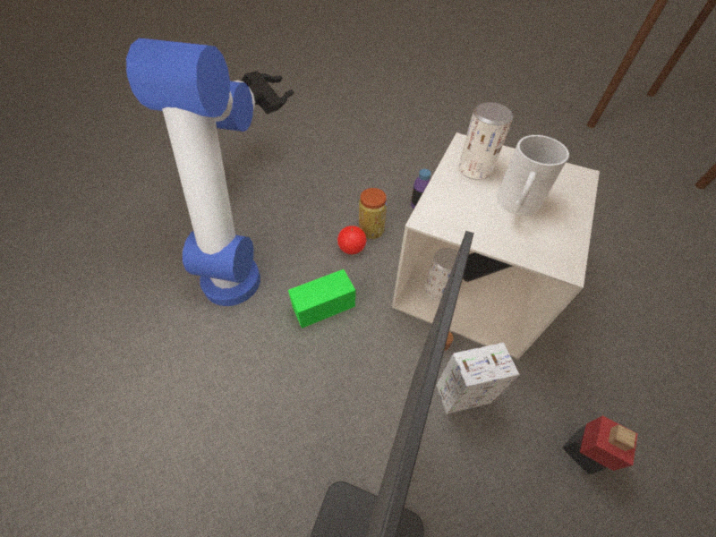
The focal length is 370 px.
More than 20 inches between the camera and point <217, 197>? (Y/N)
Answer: Y
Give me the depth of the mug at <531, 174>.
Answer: 22.5 inches
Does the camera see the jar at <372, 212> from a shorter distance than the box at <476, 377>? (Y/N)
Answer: N
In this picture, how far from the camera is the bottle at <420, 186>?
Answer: 38.4 inches
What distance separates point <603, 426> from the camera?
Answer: 23.6 inches
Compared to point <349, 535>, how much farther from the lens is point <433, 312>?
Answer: 9.8 inches
